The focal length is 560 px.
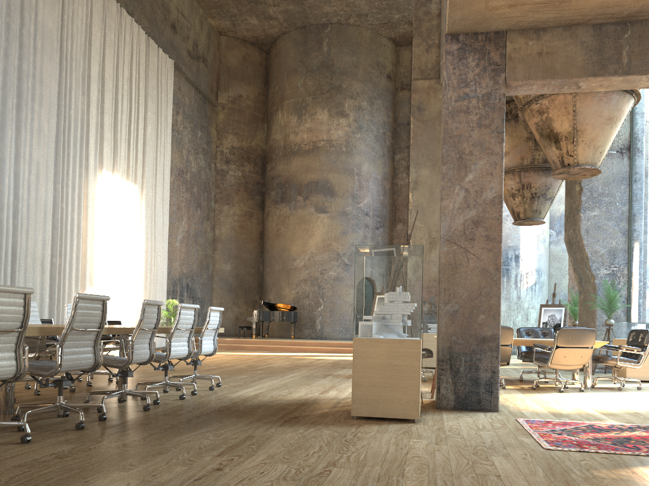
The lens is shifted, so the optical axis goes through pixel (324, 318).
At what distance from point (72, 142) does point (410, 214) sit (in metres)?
7.62

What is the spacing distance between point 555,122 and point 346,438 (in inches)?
312

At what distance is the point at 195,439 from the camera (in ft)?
12.8

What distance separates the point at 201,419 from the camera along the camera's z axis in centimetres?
470

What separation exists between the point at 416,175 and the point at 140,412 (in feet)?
31.0

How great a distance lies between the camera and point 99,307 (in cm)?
444

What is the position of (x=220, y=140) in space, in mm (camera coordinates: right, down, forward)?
(-3878, -6632, 20715)

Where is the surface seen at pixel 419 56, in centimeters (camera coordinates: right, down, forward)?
(218, -601, 1279)

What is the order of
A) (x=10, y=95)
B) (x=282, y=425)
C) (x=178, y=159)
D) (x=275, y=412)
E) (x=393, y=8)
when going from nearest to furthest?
(x=282, y=425) → (x=275, y=412) → (x=10, y=95) → (x=178, y=159) → (x=393, y=8)

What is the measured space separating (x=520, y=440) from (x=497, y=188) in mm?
2660

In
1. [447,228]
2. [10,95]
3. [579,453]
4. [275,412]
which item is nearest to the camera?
[579,453]

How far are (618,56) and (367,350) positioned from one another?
3806 millimetres

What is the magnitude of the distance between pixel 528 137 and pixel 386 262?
121ft

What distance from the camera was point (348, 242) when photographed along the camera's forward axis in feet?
64.7

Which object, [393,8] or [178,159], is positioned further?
[393,8]

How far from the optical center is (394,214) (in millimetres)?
21142

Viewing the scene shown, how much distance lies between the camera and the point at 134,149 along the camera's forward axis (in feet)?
48.0

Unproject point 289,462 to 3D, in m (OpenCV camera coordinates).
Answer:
(-0.21, 0.86, 3.31)

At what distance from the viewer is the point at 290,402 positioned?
19.3ft

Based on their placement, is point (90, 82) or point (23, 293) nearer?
point (23, 293)

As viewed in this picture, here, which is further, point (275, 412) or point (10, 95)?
point (10, 95)

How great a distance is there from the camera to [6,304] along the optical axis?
3.47 m

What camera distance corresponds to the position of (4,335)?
11.6 feet
